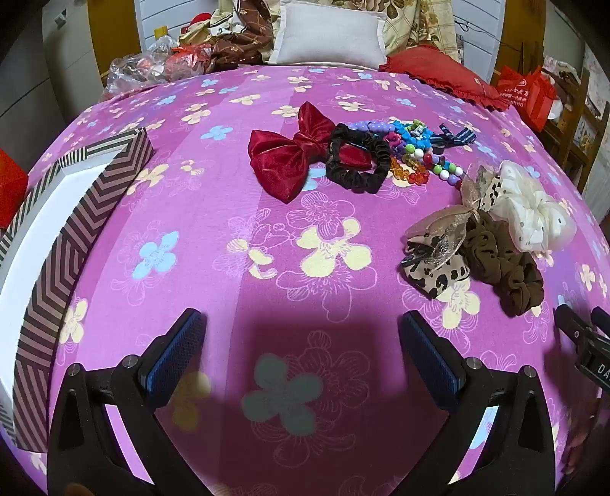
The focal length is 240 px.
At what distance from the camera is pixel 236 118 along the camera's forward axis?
256 millimetres

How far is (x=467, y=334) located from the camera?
106mm

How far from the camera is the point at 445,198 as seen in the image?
17.2 cm

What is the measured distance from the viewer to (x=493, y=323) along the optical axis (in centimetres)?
10.8

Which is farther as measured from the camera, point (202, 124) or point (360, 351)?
point (202, 124)

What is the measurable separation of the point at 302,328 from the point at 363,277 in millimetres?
46

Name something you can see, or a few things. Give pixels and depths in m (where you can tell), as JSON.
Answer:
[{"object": "dark red bow", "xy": [289, 152], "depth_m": 0.173}, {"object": "black scrunchie", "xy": [356, 162], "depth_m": 0.177}, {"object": "pink flowered bedspread", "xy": [228, 198], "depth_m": 0.167}, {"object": "striped open box", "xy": [57, 237]}, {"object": "brown scrunchie", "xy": [507, 267]}, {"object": "leopard-print bow", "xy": [435, 248], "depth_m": 0.116}]

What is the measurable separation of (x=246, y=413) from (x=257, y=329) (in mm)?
43

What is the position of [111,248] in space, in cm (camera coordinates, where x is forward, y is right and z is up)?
(14.1, -15.0, 0.1)

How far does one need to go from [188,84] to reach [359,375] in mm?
639

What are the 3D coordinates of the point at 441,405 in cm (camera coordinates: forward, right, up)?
(6.0, 5.1, -5.6)

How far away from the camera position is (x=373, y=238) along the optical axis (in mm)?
146

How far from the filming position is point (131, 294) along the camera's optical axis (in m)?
0.121

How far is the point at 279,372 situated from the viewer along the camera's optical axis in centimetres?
10.0

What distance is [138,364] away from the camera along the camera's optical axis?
63 mm

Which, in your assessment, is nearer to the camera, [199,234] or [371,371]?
[371,371]

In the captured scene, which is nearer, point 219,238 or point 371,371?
point 371,371

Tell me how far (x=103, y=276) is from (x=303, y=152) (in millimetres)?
182
